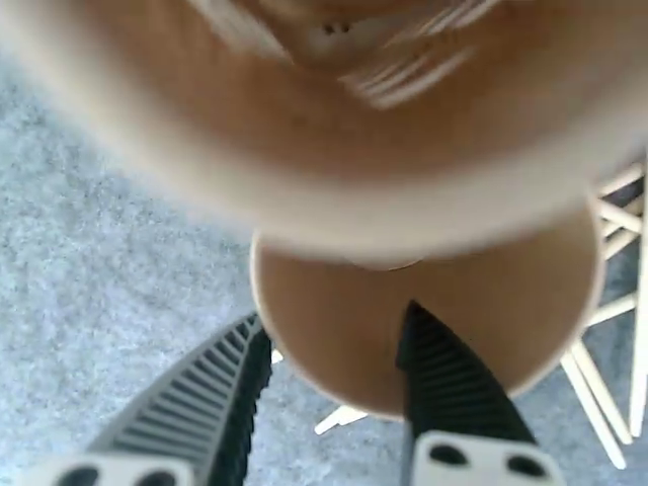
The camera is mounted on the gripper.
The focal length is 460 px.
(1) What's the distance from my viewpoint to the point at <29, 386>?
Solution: 23.3 cm
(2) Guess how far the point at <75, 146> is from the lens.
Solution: 17.1 cm
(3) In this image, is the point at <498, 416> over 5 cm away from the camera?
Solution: Yes
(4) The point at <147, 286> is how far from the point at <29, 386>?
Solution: 9.6 cm
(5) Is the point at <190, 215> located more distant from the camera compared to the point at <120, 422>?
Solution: Yes
